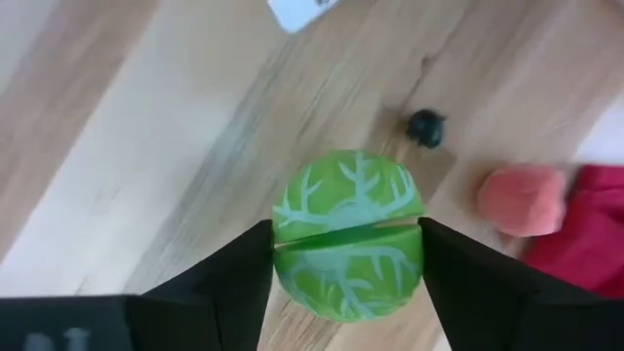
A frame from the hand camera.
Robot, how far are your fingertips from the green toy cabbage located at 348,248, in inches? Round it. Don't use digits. one inch
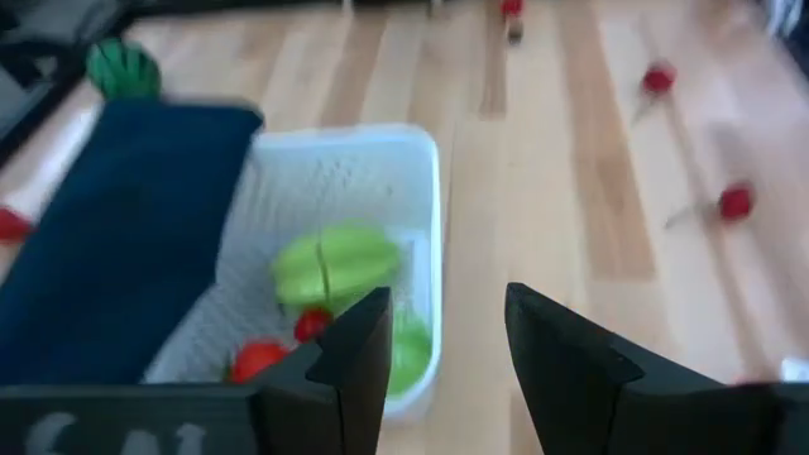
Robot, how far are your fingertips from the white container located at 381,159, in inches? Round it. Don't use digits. six inches
